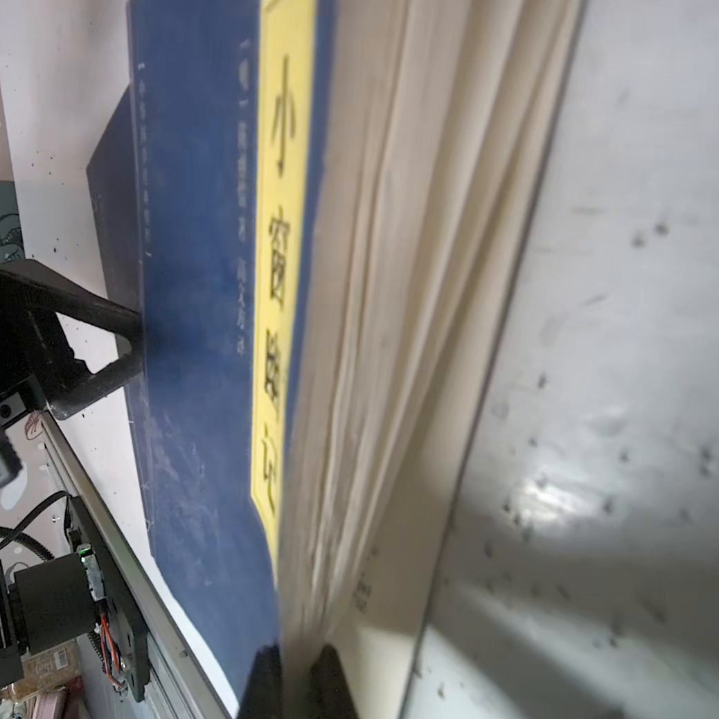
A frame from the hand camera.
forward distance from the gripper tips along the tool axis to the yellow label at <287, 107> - 3.4 cm
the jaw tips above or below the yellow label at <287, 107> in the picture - below
